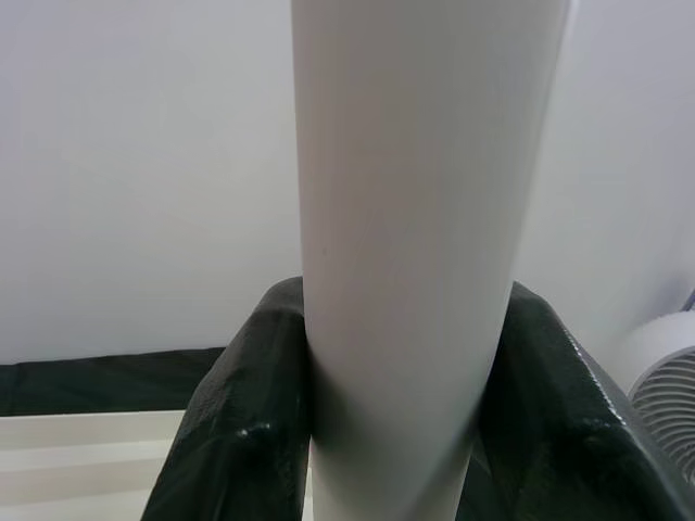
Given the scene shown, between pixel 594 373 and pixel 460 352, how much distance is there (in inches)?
0.70

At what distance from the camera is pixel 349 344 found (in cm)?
6.2

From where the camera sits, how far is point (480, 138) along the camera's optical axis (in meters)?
0.053

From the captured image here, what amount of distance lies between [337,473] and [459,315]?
0.037 m

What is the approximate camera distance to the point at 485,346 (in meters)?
0.064

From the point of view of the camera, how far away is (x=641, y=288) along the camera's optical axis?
0.825 meters

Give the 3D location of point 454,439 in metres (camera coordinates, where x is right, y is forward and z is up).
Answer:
(0.016, 0.069, -0.028)

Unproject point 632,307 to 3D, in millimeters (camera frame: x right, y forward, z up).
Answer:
(536, 834, -92)

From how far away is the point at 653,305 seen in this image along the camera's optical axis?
84.7 centimetres

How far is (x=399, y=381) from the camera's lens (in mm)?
62

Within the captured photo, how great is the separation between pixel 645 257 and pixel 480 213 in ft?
2.993

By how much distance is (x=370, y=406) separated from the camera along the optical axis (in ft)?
0.212

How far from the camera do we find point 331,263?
0.194 feet

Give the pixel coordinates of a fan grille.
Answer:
(665, 376)
